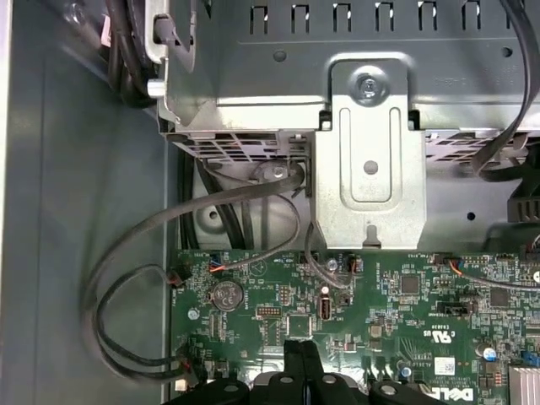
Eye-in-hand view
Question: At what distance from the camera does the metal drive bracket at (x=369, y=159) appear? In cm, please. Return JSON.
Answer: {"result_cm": 14.5}

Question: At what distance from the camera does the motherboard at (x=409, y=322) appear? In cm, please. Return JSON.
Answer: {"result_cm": 22.1}

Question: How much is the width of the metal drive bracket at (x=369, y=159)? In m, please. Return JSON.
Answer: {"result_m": 0.048}

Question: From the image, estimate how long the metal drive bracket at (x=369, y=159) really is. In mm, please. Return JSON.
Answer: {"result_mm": 81}

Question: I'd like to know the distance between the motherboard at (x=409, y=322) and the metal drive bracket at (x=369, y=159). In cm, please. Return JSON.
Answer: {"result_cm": 13.4}

